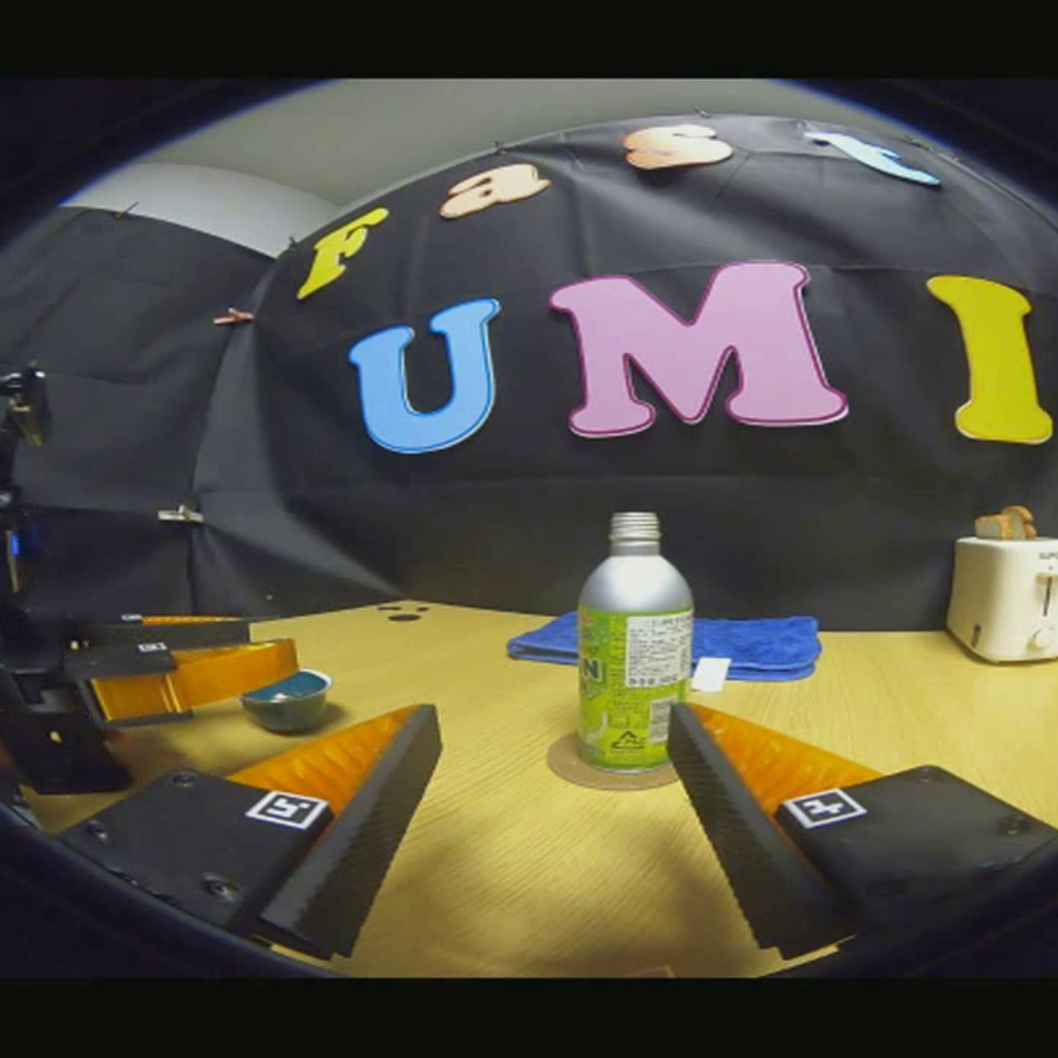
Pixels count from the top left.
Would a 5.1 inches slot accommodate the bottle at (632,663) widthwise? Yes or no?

yes

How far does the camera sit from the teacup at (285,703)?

10.6 inches

